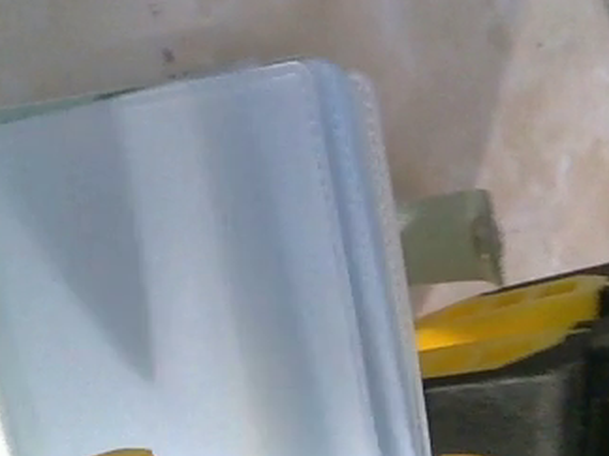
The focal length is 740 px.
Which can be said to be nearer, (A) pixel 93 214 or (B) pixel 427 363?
(A) pixel 93 214

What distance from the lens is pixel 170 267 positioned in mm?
106

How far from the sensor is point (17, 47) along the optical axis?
0.13 metres

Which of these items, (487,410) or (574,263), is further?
(574,263)

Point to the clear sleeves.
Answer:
(192,291)

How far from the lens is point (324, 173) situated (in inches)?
3.84

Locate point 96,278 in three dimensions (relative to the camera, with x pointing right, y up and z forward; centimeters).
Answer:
(-3.1, -0.8, 10.9)

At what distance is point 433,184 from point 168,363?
4.66 inches

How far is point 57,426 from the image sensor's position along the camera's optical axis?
11.5 cm

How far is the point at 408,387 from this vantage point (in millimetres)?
104

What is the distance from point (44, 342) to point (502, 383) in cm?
7.3

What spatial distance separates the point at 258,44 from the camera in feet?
0.54

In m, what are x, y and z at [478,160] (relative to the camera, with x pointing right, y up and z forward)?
(0.052, 0.020, 0.222)

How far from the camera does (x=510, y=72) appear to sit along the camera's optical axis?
234 mm

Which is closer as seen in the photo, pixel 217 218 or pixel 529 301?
pixel 217 218

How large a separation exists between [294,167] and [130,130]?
0.082 feet

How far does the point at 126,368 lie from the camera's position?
4.34 inches

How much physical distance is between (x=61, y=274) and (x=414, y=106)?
119mm
